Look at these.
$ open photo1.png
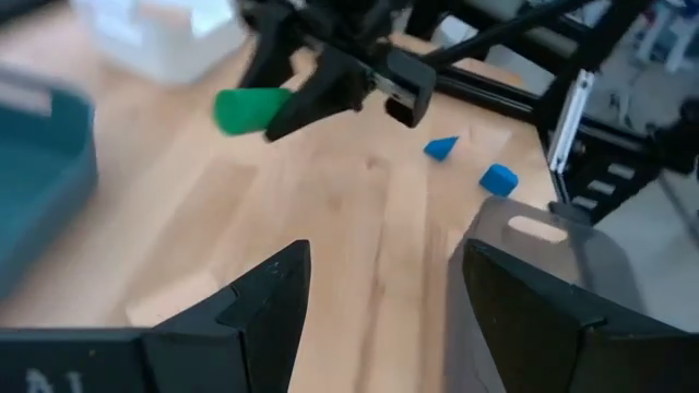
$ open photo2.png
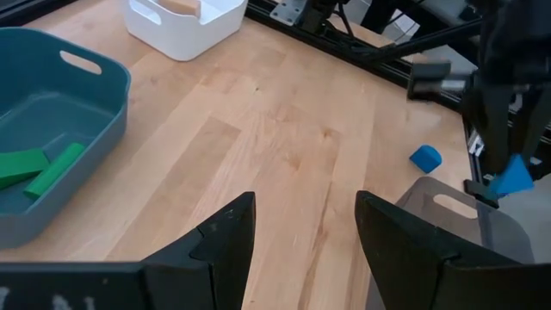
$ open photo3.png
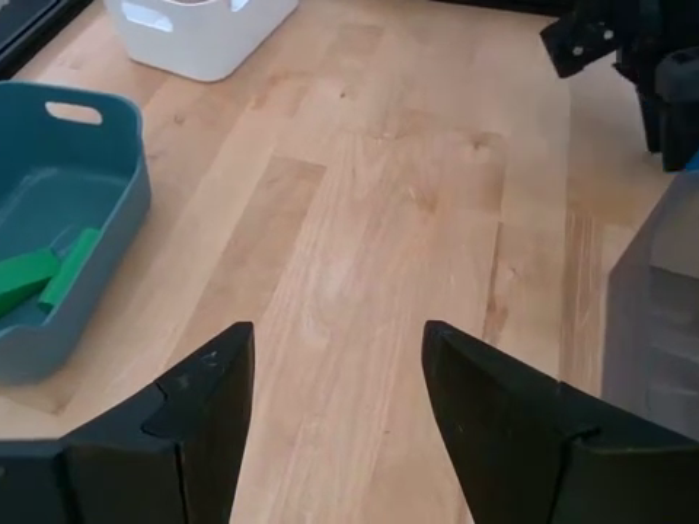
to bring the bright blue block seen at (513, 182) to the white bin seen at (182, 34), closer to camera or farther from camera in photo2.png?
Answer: farther
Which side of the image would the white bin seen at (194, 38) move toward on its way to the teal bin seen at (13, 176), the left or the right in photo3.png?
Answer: left
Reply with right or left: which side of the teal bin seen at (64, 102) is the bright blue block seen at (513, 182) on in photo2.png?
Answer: right
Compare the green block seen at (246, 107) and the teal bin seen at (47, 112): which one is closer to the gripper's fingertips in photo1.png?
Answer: the green block
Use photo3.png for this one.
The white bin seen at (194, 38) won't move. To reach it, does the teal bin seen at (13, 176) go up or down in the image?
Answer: up
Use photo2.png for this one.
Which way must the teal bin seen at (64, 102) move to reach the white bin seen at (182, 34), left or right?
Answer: right
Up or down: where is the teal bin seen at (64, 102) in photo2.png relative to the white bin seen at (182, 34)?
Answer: down
